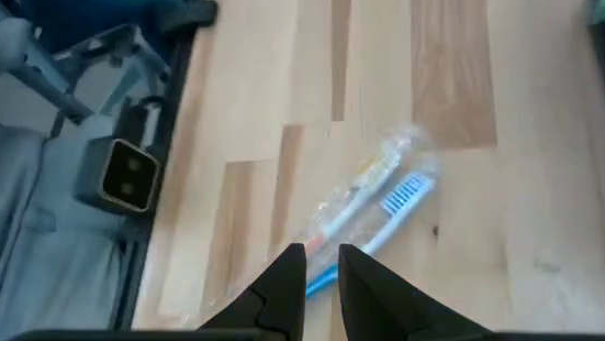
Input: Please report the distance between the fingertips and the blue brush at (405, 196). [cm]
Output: 11.7 centimeters
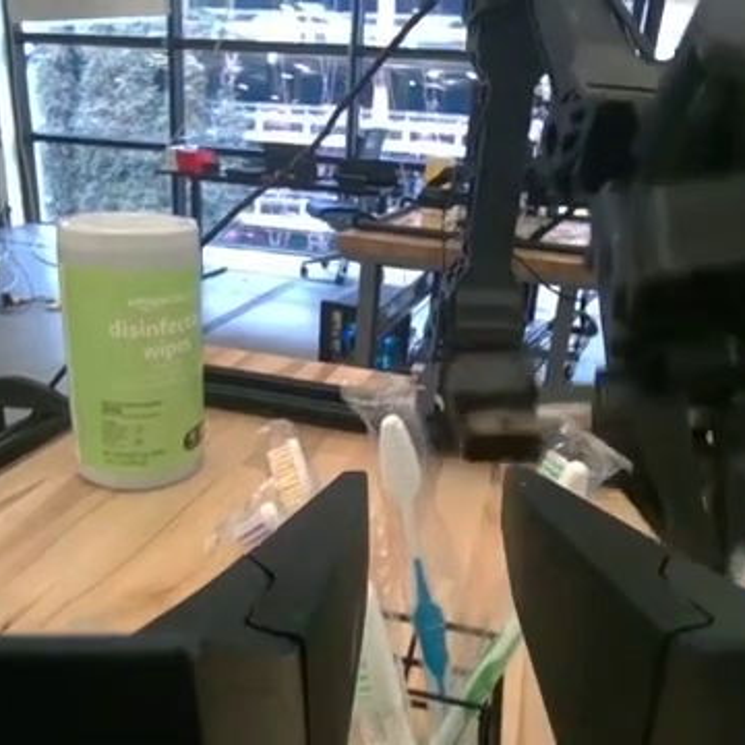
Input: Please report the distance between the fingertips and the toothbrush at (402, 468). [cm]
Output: 13.1 centimeters
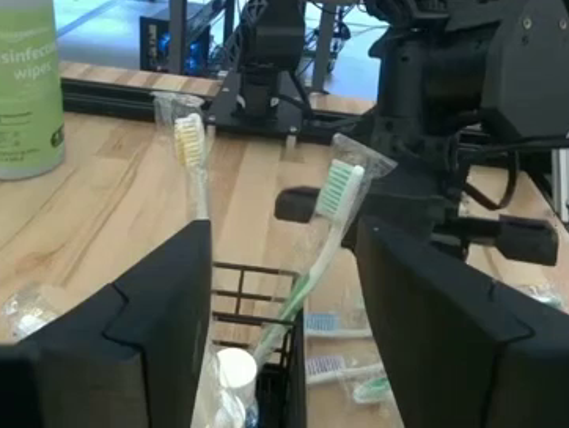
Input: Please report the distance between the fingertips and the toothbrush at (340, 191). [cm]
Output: 13.2 centimeters
